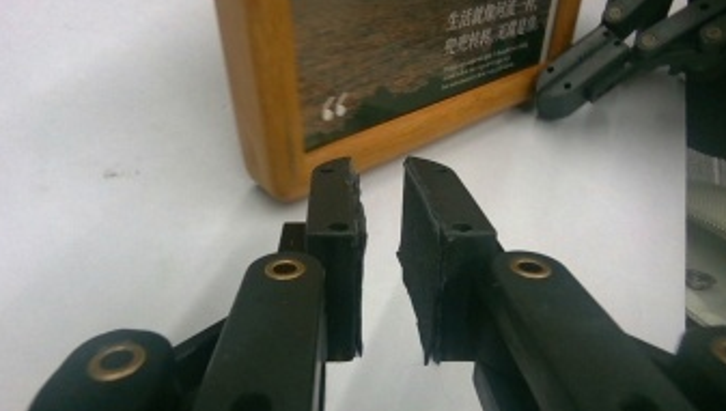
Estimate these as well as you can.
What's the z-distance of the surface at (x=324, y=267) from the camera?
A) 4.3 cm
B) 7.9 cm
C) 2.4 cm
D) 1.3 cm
B)
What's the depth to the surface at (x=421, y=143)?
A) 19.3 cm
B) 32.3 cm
A)
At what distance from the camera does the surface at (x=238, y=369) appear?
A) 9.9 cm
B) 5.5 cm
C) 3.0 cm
B)
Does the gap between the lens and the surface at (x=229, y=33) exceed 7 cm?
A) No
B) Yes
B)
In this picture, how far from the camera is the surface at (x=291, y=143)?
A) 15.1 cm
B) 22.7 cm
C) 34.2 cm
A)
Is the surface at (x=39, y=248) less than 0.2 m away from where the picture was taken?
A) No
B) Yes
B)
